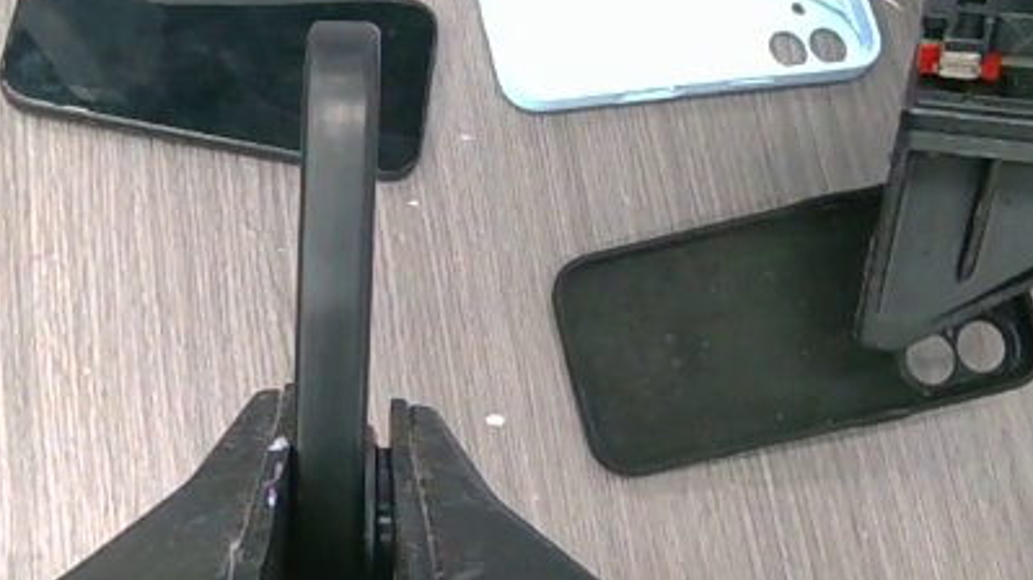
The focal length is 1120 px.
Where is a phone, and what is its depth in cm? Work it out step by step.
Pixel: (156, 32)
Opposite edges: (15, 12), (427, 92)
Size in pixels = sqrt((427 - 15)^2 + (92 - 12)^2) = 420 px
True size ≈ 14.5 cm
Distance = focal length * true size / size in pixels = 1120 * 14.5 / 420 = 38.7 cm
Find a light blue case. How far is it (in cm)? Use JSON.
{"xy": [661, 1], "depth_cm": 42.7}
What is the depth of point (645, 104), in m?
0.417
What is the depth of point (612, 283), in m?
0.392
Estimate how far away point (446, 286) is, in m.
0.387
